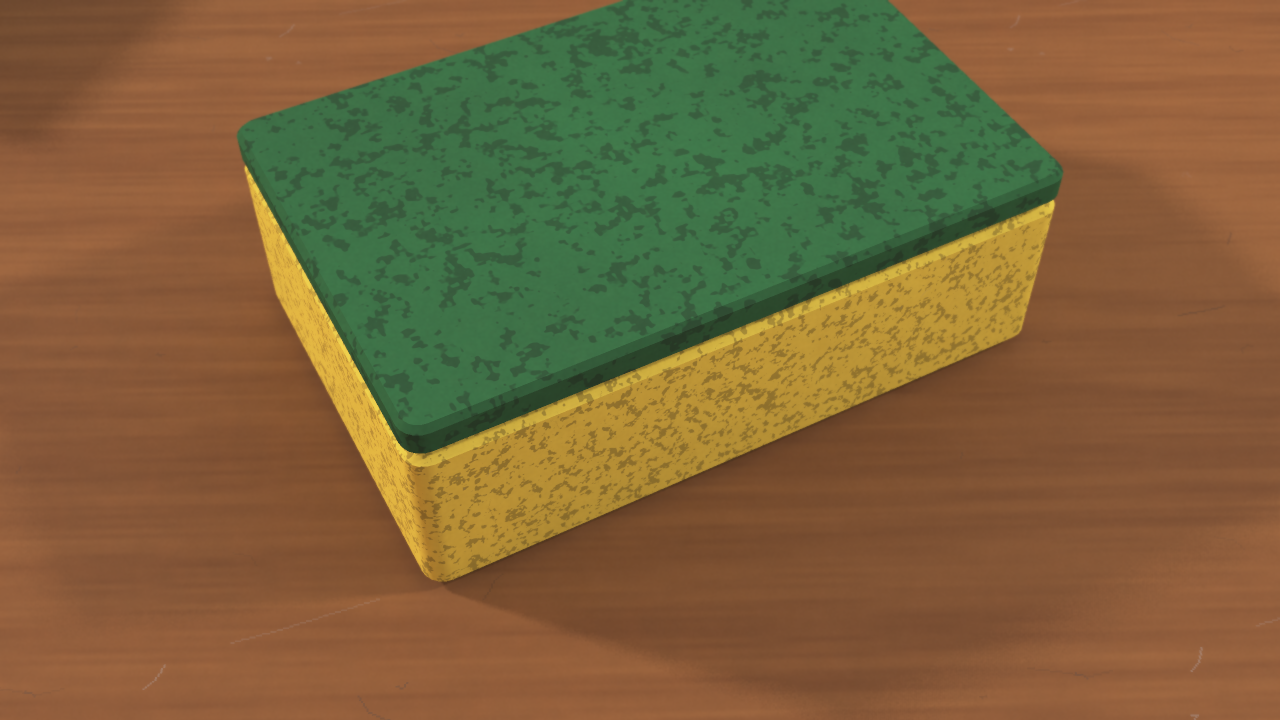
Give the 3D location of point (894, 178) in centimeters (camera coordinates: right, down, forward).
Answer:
(4.0, -2.8, 24.8)

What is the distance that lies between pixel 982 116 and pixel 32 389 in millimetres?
166

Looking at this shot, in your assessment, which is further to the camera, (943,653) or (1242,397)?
(1242,397)

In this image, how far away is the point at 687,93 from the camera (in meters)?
0.261

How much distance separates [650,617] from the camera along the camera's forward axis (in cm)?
24.1

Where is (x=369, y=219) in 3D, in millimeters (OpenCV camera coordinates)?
(-41, -21, 242)

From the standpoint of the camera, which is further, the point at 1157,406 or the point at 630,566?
the point at 1157,406

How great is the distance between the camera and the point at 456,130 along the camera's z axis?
25.5 centimetres

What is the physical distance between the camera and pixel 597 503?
0.813ft

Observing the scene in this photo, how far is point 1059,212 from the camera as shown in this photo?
0.981 feet

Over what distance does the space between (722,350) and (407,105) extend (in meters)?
0.069

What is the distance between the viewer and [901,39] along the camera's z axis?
0.271m

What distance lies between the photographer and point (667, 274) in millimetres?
234

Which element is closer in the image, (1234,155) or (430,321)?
(430,321)

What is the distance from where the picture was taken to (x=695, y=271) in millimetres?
234

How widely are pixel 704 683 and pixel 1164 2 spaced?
195 millimetres

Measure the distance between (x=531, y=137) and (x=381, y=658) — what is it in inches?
3.34

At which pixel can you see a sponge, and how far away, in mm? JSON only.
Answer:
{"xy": [638, 250], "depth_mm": 237}
